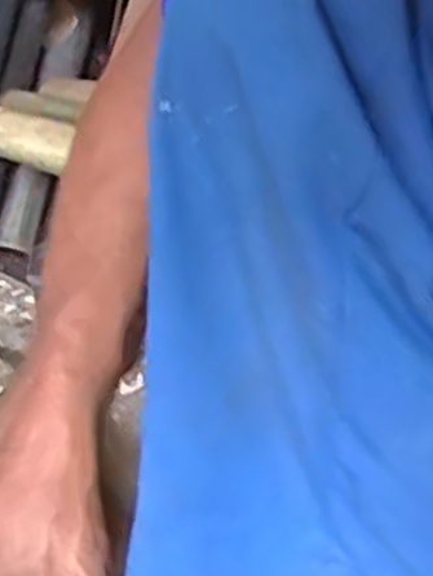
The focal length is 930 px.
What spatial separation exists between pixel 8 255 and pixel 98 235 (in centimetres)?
90.8

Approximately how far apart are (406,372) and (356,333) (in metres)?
0.020

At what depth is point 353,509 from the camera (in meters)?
0.314

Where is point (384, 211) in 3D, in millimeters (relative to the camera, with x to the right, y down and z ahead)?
(44, -20, 253)

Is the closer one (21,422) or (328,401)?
(328,401)

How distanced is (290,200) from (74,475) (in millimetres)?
152

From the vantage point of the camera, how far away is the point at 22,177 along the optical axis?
127.0 centimetres

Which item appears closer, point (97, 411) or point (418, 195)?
point (418, 195)

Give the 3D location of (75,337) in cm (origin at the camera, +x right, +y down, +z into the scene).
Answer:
(-5.8, 2.1, 38.1)

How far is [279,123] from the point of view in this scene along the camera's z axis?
258 millimetres

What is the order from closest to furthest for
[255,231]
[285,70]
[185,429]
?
1. [285,70]
2. [255,231]
3. [185,429]

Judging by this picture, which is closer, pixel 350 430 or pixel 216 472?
pixel 350 430

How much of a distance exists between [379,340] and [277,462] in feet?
0.244

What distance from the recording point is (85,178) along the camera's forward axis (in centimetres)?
41.5

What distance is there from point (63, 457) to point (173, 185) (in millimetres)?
127

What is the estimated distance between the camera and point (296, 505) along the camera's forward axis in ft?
1.083

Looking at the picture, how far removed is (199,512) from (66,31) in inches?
41.09

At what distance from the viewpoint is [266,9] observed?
9.83 inches

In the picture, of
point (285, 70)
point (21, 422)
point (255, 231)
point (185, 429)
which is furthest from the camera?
point (21, 422)

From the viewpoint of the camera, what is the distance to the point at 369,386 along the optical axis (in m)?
0.281

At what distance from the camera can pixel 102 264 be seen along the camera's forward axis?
40.0 centimetres

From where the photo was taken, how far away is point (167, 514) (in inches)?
12.67

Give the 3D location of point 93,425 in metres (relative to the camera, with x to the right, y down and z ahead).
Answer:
(-0.050, 0.056, 0.371)
